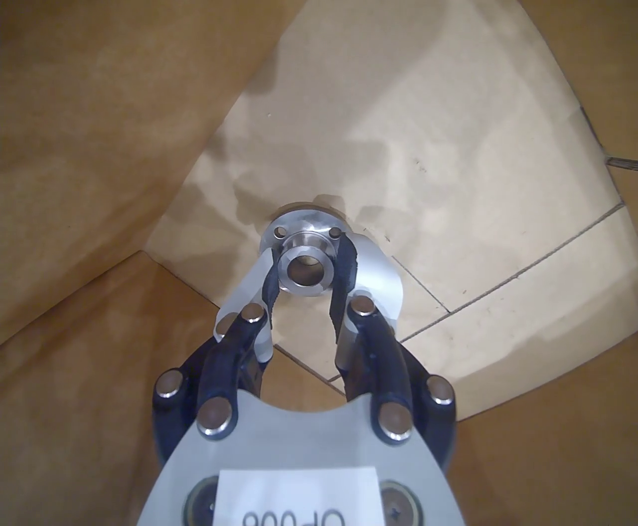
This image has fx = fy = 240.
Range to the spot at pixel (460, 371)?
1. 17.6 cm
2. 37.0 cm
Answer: 1
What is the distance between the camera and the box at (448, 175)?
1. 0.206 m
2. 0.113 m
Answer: 2
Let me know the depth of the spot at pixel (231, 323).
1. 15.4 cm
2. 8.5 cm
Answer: 2
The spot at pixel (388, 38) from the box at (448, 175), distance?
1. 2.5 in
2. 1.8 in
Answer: 1
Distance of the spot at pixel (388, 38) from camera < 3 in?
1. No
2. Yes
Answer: 1
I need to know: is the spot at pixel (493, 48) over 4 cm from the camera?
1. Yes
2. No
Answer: 1
